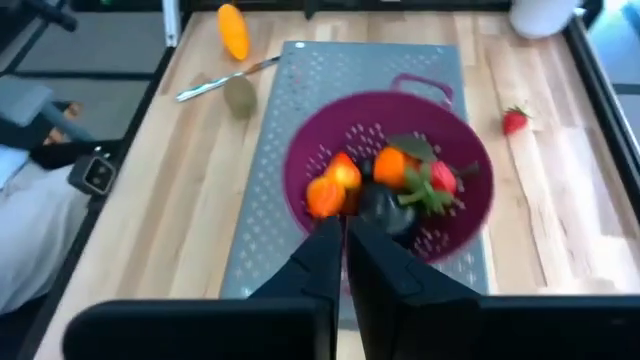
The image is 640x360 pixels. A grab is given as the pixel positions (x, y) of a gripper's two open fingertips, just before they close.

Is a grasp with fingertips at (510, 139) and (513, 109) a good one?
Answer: Yes

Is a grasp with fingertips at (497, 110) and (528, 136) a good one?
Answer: Yes

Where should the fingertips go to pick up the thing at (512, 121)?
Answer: [[495, 115], [529, 132]]

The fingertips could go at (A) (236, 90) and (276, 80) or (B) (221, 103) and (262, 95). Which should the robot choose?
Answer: B

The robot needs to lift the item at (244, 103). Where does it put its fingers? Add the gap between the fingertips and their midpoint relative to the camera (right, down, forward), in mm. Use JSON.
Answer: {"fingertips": [[221, 108], [262, 94]], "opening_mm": 70, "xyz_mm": [-126, -128, 533]}

